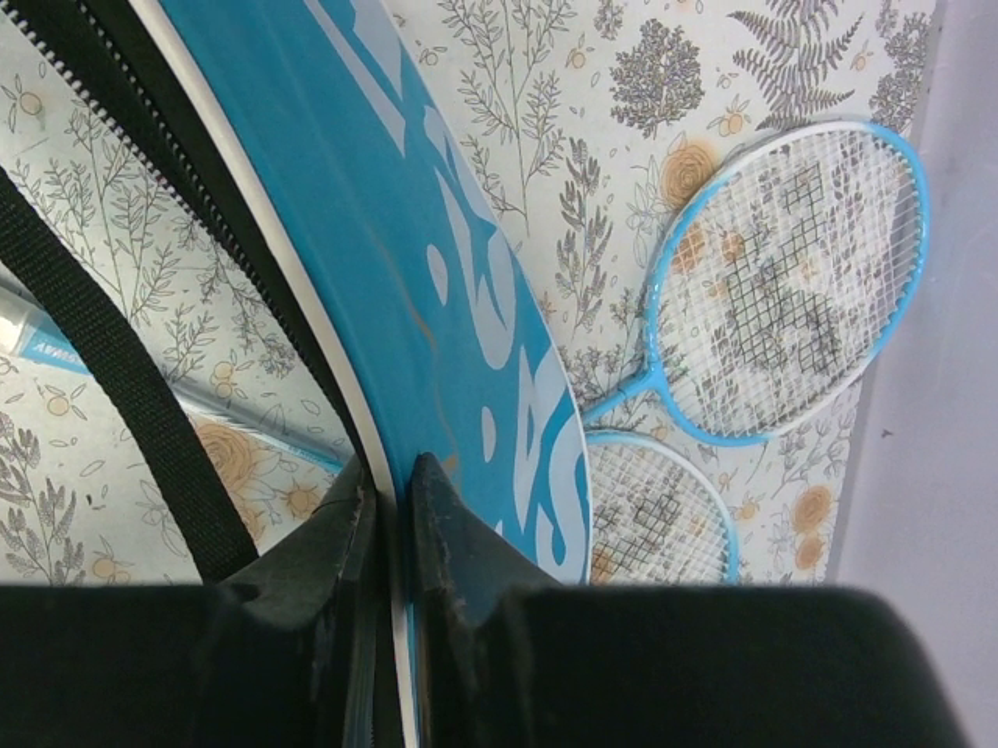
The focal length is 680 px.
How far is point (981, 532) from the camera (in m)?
0.464
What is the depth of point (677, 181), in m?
0.394
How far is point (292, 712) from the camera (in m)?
0.045
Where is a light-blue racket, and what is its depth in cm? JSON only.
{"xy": [789, 264], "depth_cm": 43.6}
